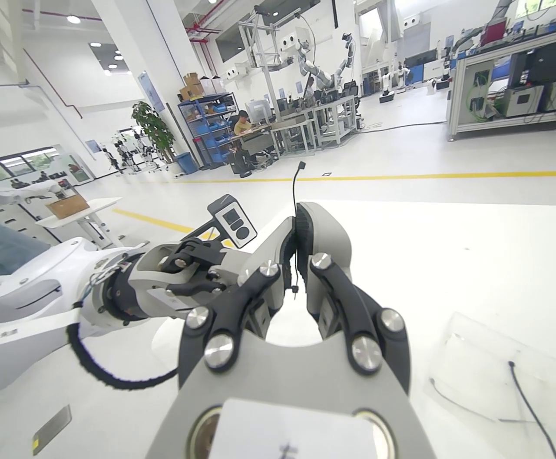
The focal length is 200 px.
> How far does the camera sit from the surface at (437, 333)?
around 27.5cm
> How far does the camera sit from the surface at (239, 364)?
around 5.6cm
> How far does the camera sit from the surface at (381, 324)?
around 6.6cm
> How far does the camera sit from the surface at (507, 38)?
around 215.5cm
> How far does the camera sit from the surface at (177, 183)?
around 457.3cm
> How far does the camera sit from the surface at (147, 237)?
around 246.8cm
